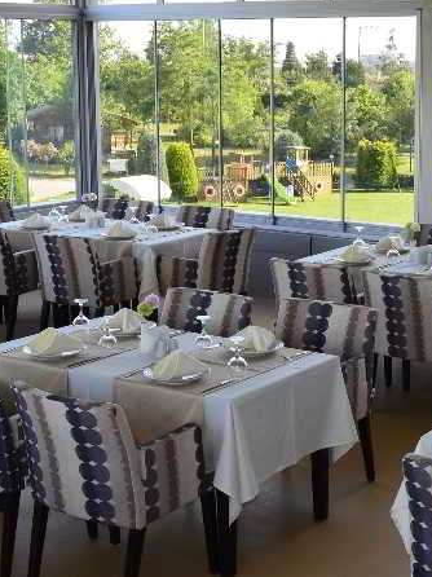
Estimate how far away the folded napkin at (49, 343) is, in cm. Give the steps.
Edges: (24, 347), (82, 345)
True span: about 26.1 cm
Span in pixels = sqrt((82 - 24)^2 + (347 - 345)^2) = 58 px
Focal length: about 1120 px
Distance from the camera = focal length * true span / span in pixels = 1120 * 26.1 / 58 = 504.0 cm
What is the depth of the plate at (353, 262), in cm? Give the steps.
Edges: (336, 259), (371, 261)
True span: about 22.8 cm
Span in pixels = sqrt((371 - 336)^2 + (261 - 259)^2) = 35 px
Distance from the camera = focal length * true span / span in pixels = 1120 * 22.8 / 35 = 729.6 cm
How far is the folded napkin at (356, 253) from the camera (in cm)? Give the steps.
Edges: (339, 256), (372, 255)
True span: about 21.1 cm
Span in pixels = sqrt((372 - 339)^2 + (256 - 255)^2) = 33 px
Distance from the camera = focal length * true span / span in pixels = 1120 * 21.1 / 33 = 716.1 cm
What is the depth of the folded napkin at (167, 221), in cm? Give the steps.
Edges: (149, 222), (180, 222)
True span: about 23.4 cm
Span in pixels = 180 - 149 = 31 px
Distance from the camera = focal length * true span / span in pixels = 1120 * 23.4 / 31 = 845.4 cm
